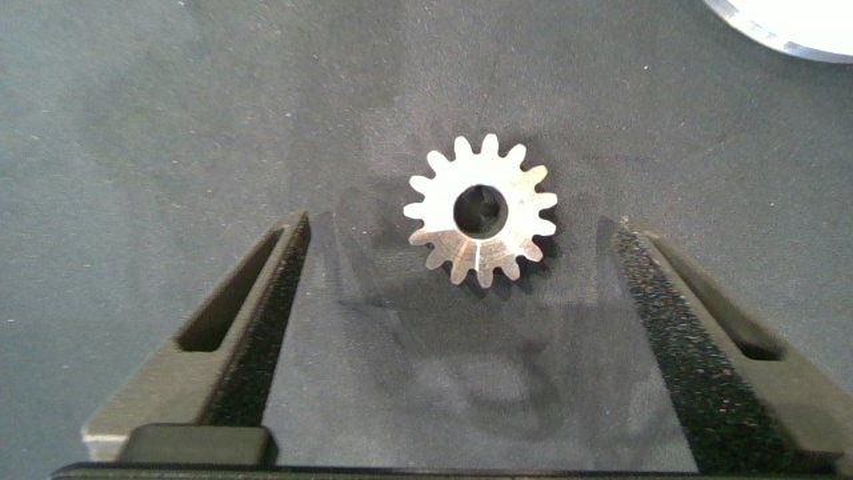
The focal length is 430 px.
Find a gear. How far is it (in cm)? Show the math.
Pixel: (481, 179)
Edge pixels: (477, 277), (483, 141)
Size in the image = sqrt((483 - 477)^2 + (277 - 141)^2) = 136 px
Real size ≈ 3.8 cm
Depth = focal length * real size / size in the image = 430 * 3.8 / 136 = 12.0 cm
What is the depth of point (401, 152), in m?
0.144
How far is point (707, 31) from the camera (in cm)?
13.8
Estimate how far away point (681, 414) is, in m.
0.091
